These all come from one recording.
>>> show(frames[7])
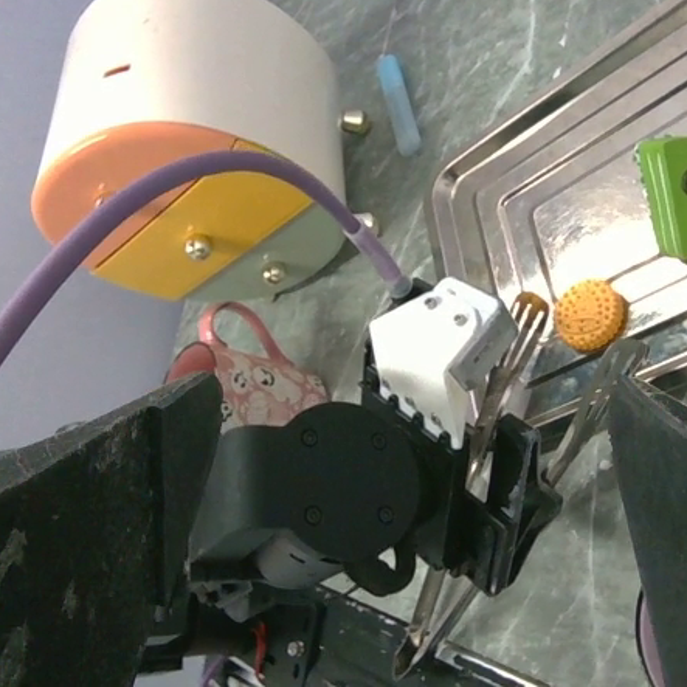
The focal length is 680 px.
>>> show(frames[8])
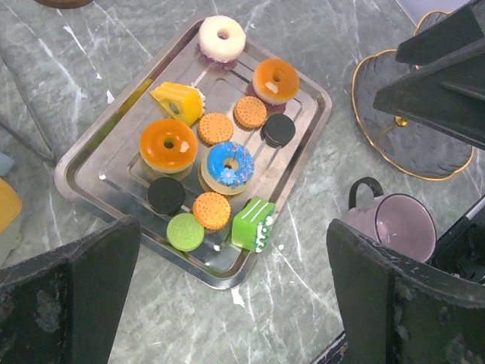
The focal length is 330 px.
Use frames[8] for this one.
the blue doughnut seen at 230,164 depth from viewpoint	43.2 cm
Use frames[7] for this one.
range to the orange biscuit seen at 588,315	43.6 cm
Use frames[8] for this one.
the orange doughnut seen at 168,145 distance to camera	40.8 cm
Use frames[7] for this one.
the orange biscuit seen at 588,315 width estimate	4.8 cm
